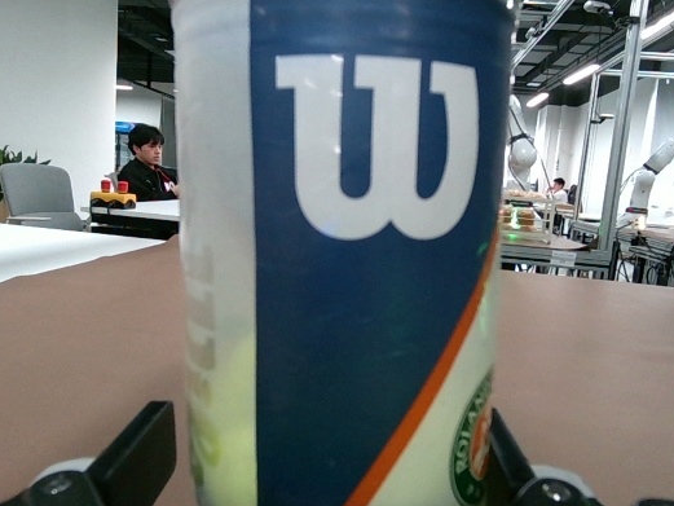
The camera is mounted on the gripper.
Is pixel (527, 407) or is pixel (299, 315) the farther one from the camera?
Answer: pixel (527, 407)
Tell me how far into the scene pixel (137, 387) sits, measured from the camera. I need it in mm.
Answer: 401 mm
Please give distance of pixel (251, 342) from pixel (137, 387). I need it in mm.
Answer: 349 mm
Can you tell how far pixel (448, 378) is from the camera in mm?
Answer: 99 mm
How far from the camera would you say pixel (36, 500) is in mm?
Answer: 103 mm
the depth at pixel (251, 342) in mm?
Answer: 94 mm
